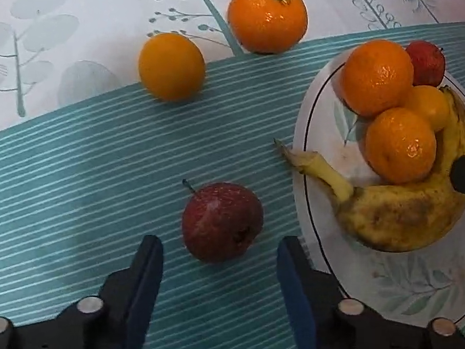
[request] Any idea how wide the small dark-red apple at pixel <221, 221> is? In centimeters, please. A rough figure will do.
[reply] 3 cm
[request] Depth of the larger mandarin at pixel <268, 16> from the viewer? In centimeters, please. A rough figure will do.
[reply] 15 cm
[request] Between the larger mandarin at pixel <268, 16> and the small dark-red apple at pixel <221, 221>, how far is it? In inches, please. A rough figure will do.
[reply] 4 in
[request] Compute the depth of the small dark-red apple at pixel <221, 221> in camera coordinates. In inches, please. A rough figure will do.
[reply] 5 in
